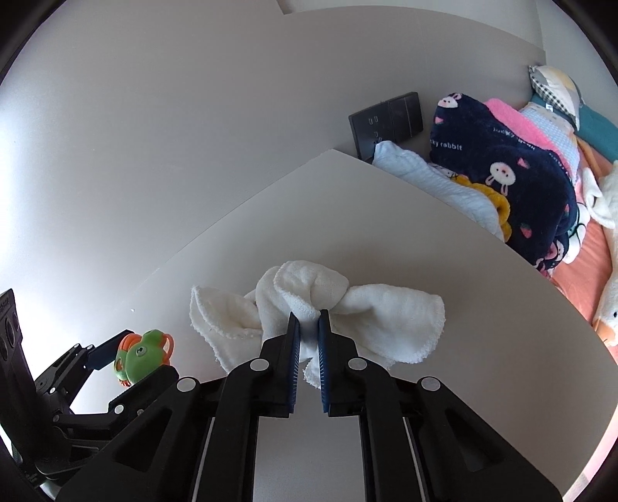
If I'm looking through this camera, how far away is point (497, 326)? Answer in centimeters. Answer: 12.4 cm.
which of point (232, 388) and point (169, 243) does the camera see from farther away Answer: Point (169, 243).
Is point (439, 372) more remote from the camera than point (261, 139)? Return a boolean. Answer: False
depth from camera for point (213, 294)
Answer in centimeters. Answer: 12.3 cm.
